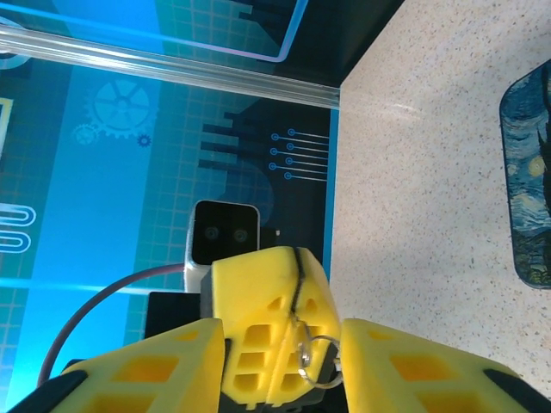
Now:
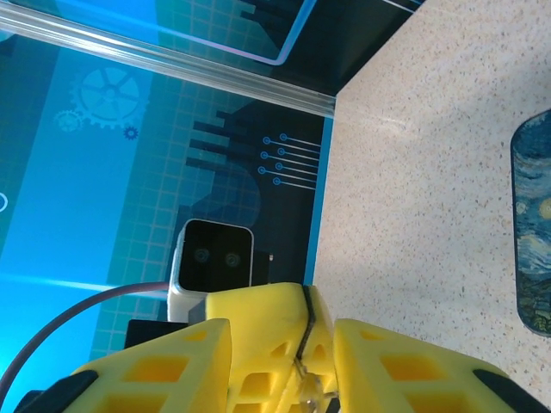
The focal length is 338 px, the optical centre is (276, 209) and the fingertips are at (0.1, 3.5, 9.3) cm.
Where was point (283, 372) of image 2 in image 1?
[280, 324]
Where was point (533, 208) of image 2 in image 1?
[523, 168]
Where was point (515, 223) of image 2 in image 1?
[507, 184]
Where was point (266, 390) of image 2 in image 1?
[267, 340]
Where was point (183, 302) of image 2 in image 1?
[197, 275]
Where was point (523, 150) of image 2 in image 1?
[511, 113]
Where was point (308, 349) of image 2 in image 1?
[301, 303]
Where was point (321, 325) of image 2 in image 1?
[311, 281]
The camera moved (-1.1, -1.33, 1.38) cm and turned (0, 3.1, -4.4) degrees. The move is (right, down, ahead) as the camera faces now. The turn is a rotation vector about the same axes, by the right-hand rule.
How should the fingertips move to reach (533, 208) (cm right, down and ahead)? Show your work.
Same point in image 1: (523, 168)
Lens distortion: small
Without the rotation = (523, 168) rotated by (0, -3.1, 4.4) degrees = (498, 187)
Parallax in x = 498 - 533 = -35 px
Pixels from centre = 498 - 276 = 222 px
Depth = (focal length · move right - pixels from centre · move ahead) / parallax = (338 · (-1.1) - 222 · 1.38) / (-35) = (-371.8 - 306.36) / (-35) = -678.16 / (-35) = 19.4 cm
Right of the camera ≈ 14.9 cm
Down from the camera ≈ -0.1 cm
From the fingertips = (right, down, depth) - fingertips = (14.9, -0.1, 19.4) - (0.1, 3.5, 9.3) = (14.8, -3.6, 10.1) cm
Between the fingers? no
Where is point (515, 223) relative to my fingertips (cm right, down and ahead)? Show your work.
Same point in image 1: (507, 184)
Lens distortion: small
Without the rotation = (507, 184) rotated by (0, -3.1, 4.4) degrees = (482, 201)
Parallax in x = 482 - 515 = -33 px
Pixels from centre = 482 - 276 = 206 px
Depth = (focal length · move right - pixels from centre · move ahead) / parallax = (338 · (-1.1) - 206 · 1.38) / (-33) = (-371.8 - 284.28) / (-33) = -656.08 / (-33) = 19.9 cm
Right of the camera = (x - centre x) · depth / focal length = (515 - 276) · 19.9 / 338 = 14.1 cm
Down from the camera = (y - centre y) · depth / focal length = (223 - 209) · 19.9 / 338 = 0.8 cm
From the fingertips = (right, down, depth) - fingertips = (14.1, 0.8, 19.9) - (0.1, 3.5, 9.3) = (14.0, -2.7, 10.6) cm
Between the fingers? no
